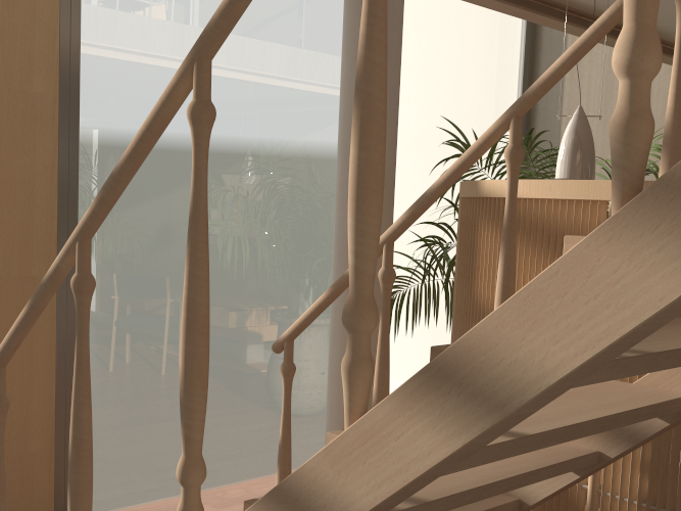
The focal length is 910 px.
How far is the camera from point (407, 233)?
5755 mm

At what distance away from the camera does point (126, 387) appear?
4450mm

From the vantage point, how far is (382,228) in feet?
9.99

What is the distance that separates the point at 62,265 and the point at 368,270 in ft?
3.05

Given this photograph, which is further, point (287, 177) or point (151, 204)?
point (287, 177)

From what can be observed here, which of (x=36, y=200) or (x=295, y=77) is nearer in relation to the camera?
(x=36, y=200)

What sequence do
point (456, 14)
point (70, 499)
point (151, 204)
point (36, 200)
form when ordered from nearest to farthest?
1. point (70, 499)
2. point (36, 200)
3. point (151, 204)
4. point (456, 14)

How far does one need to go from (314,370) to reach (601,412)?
3699 millimetres

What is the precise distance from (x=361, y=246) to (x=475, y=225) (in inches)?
58.1

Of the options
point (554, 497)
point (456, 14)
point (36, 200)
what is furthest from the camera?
point (456, 14)

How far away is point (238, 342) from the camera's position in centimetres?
490

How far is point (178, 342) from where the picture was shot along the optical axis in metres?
4.64

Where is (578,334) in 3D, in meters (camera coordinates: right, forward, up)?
(0.27, 1.02, -0.09)

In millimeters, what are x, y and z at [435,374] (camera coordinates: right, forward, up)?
(125, 1183, -157)

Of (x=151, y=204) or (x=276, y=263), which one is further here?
(x=276, y=263)

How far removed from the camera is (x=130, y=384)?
14.7ft

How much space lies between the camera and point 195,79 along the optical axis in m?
1.61

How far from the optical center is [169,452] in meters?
4.65

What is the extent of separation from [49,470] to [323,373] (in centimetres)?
171

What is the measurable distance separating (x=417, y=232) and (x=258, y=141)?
4.53 ft

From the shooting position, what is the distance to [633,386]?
194 cm

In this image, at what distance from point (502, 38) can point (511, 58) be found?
0.16 meters

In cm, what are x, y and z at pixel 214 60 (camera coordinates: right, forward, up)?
(-63, 468, 98)
